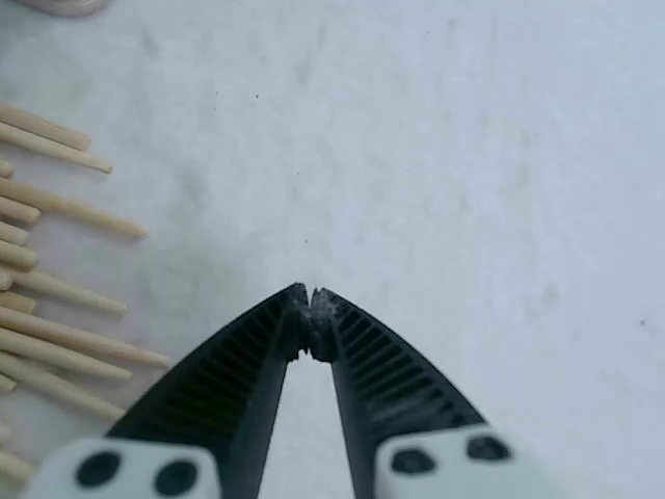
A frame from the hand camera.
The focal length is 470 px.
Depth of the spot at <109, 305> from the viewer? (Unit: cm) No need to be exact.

14 cm

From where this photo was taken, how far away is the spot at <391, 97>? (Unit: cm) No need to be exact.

19 cm

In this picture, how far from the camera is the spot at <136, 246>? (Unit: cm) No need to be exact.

15 cm

